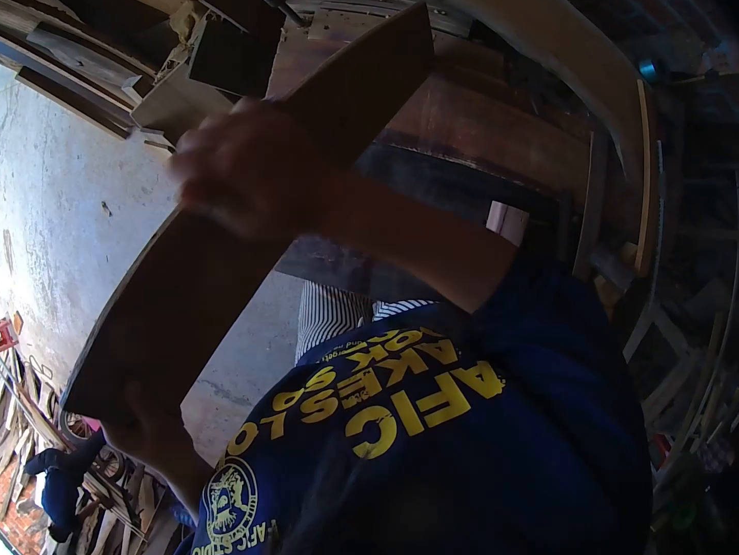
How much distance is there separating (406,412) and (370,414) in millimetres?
28

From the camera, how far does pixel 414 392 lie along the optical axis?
0.224 metres

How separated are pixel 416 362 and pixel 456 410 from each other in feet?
0.190

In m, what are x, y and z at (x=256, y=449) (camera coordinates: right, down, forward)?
(-0.089, 0.142, 0.219)

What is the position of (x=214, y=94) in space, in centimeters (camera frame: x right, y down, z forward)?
(-38.7, -49.2, 65.5)

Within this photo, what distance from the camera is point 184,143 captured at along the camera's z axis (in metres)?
0.167

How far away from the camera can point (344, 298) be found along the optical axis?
69.5 centimetres

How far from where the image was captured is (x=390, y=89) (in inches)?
13.25

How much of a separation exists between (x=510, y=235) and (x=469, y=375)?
12.82 inches

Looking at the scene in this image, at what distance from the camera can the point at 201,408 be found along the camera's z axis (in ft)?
5.926

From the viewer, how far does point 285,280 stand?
142.3 cm

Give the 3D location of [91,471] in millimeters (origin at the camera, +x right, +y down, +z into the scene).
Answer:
(-2051, 1492, 1326)

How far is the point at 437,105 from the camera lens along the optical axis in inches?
17.52

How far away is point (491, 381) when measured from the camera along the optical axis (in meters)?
0.216

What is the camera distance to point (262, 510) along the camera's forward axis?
0.570 ft

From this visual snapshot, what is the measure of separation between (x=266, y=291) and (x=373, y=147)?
1.118 meters

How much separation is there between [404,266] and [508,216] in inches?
11.34
